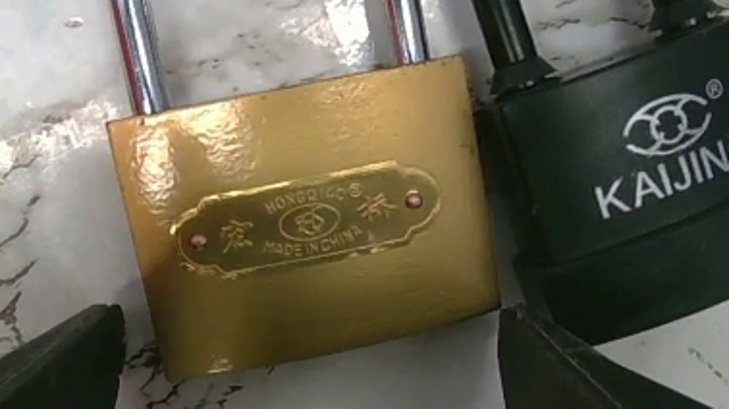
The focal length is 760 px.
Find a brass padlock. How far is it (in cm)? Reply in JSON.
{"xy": [311, 217], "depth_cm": 13.8}
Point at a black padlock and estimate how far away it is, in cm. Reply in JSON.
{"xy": [654, 182], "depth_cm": 13.4}
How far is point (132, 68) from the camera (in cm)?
13.8
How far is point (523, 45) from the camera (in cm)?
13.8
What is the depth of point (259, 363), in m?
0.141
